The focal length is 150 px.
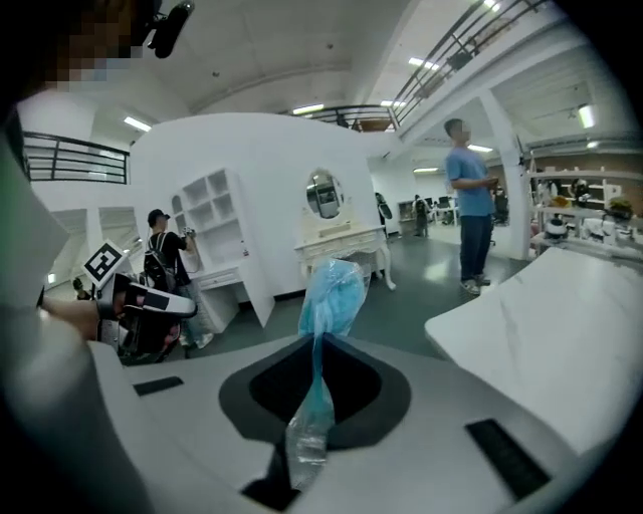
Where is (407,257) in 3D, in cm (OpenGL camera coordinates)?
(155.9, 6.3, -250.0)

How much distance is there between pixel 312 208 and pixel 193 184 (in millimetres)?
1587

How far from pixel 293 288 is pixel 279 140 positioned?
1.983 meters

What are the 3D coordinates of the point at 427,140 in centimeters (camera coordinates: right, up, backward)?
(279.0, 315.0, -283.2)

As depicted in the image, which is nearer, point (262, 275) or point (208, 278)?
point (208, 278)

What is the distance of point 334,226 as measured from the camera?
178.9 centimetres

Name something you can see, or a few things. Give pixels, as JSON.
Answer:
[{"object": "blue bag", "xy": [328, 297]}]

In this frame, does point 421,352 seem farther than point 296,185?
No

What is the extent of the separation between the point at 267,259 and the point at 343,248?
1.019 m

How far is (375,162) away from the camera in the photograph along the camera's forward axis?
414.8 centimetres

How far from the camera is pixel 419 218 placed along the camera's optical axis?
3.814 metres

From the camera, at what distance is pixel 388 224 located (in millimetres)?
4631

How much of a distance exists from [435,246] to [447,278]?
1.502 m

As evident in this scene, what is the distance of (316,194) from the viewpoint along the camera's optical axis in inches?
70.30

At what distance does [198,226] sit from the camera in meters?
1.669

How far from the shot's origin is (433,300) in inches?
49.39

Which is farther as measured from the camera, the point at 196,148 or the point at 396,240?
the point at 396,240

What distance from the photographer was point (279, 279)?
2038 millimetres
